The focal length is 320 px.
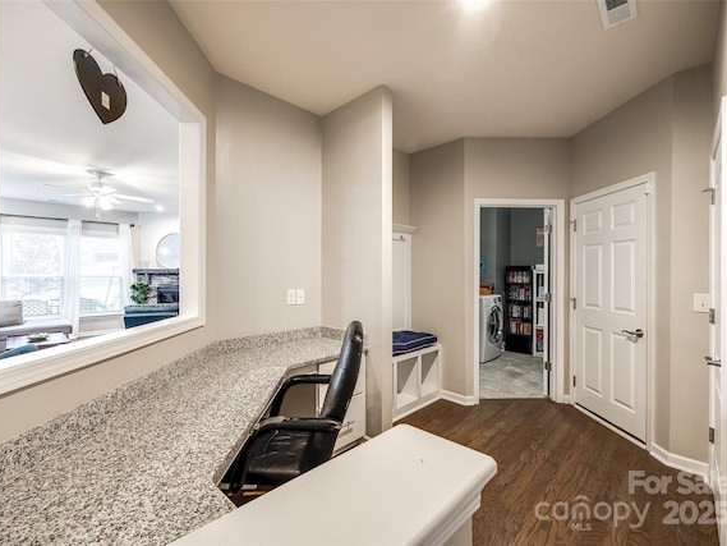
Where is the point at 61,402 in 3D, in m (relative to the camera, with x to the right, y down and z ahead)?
(-0.94, 0.40, 0.96)

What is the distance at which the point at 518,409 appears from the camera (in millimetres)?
3109

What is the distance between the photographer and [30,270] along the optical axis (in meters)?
5.25

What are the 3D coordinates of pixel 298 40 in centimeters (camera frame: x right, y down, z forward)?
(-39, -137, 189)

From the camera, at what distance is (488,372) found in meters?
4.27

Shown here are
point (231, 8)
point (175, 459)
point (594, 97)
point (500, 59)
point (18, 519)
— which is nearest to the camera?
point (18, 519)

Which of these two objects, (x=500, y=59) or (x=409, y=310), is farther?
(x=409, y=310)

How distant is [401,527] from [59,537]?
0.74 meters

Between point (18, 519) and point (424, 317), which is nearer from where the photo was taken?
point (18, 519)

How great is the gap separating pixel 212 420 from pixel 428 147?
3.30m

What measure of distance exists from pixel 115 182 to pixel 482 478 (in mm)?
5854

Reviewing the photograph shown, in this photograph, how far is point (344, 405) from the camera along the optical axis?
1301mm

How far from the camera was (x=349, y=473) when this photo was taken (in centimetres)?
46

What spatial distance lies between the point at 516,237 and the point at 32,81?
6.17 m

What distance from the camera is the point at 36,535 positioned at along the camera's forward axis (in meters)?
0.62

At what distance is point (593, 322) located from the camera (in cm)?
297

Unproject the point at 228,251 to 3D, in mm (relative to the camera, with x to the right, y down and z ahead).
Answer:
(-944, -150, 2196)

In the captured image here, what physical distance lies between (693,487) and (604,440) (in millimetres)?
553

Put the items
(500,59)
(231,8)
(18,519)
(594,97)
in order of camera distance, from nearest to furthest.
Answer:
(18,519)
(231,8)
(500,59)
(594,97)

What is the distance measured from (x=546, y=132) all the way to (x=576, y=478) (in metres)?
2.87

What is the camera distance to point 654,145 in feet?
7.90

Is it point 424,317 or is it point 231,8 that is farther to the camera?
point 424,317

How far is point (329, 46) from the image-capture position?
195cm
